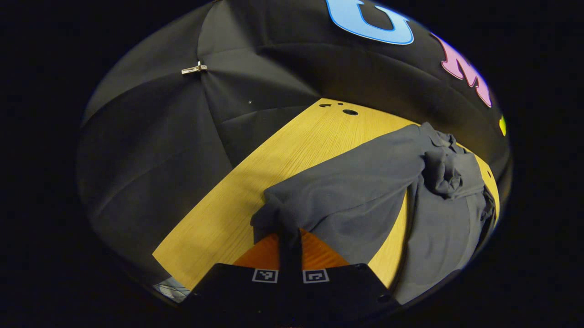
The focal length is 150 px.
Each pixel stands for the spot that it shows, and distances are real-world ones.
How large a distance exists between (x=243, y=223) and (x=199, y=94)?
0.535 meters

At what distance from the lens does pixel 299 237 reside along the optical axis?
12.2 centimetres

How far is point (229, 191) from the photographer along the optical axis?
8.50 inches

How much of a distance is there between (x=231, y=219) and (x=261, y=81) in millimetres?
559

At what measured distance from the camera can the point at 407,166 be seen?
0.720ft

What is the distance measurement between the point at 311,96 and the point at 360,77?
0.231 meters

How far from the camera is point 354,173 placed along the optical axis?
217 mm

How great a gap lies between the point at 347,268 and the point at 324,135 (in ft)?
1.040

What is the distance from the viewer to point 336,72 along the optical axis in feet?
1.328

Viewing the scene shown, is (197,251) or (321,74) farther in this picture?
(321,74)

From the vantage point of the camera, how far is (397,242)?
5.20 inches

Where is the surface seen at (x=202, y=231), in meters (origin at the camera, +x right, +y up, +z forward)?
(-0.122, -0.098, 0.153)

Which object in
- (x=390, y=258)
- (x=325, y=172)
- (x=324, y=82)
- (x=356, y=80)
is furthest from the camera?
(x=324, y=82)

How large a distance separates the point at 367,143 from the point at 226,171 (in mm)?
570

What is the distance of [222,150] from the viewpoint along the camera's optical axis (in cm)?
56.6

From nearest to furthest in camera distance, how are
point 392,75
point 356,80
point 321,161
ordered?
1. point 321,161
2. point 392,75
3. point 356,80

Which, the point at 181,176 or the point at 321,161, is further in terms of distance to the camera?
the point at 181,176

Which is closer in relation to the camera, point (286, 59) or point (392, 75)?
point (392, 75)

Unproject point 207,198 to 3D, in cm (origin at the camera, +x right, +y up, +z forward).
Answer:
(-13.5, -5.7, 20.2)

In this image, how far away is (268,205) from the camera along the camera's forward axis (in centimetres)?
17.5

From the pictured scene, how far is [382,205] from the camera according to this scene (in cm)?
17.0

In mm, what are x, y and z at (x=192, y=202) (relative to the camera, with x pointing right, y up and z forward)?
(-431, -172, 510)

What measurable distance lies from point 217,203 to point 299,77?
0.570 metres
